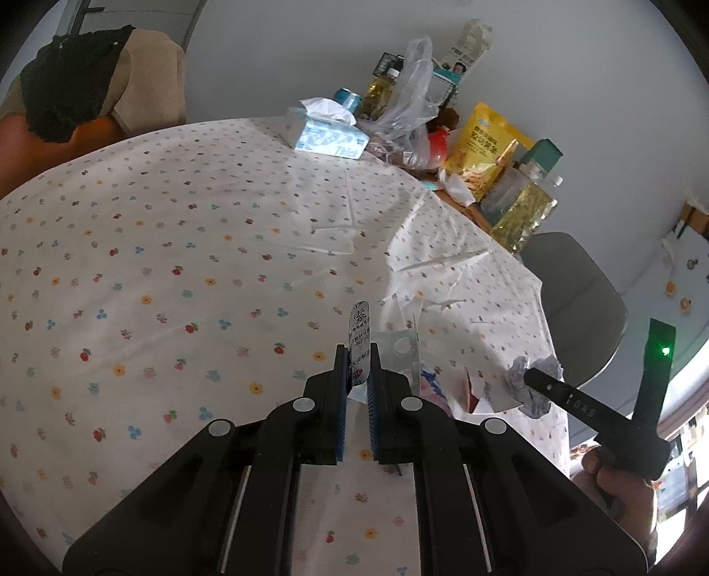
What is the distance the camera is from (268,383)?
0.469 ft

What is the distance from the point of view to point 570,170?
0.712 meters

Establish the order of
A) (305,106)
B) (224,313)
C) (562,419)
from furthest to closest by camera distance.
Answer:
(305,106)
(562,419)
(224,313)

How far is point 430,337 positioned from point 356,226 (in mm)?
148

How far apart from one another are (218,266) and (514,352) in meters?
0.329

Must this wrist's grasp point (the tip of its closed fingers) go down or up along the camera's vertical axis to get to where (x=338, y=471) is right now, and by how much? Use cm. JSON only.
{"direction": "down", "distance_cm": 6.7}

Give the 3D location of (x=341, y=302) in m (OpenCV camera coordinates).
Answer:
(-0.010, 0.015, 0.211)

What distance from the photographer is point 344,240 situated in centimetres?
27.3

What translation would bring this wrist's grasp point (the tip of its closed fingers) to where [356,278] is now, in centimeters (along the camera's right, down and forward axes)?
(0.2, -3.9, 11.1)

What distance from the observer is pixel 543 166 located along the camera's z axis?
708 mm

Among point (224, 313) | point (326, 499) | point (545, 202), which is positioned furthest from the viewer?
point (545, 202)

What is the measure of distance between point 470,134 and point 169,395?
0.825m

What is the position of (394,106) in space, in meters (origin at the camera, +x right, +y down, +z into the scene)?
(0.099, -0.438, 0.569)

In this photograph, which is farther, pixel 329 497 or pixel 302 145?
pixel 302 145

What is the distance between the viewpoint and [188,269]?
0.165m

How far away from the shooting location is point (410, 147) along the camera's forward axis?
58.2 cm

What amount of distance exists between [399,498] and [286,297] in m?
0.155

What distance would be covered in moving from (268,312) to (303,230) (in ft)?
0.343

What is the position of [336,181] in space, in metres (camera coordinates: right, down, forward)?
(-0.026, -0.145, 0.370)

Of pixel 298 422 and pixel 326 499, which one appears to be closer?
pixel 298 422

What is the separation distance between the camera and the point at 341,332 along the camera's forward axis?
0.192m

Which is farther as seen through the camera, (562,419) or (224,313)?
(562,419)

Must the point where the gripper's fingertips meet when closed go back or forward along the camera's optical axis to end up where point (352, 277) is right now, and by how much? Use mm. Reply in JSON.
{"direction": "forward", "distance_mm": 108}

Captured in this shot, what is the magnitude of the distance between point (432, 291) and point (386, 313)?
9.1 cm

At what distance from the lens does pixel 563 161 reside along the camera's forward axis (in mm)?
708

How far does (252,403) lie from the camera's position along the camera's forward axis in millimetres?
130

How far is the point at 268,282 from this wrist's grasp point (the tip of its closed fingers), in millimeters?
95
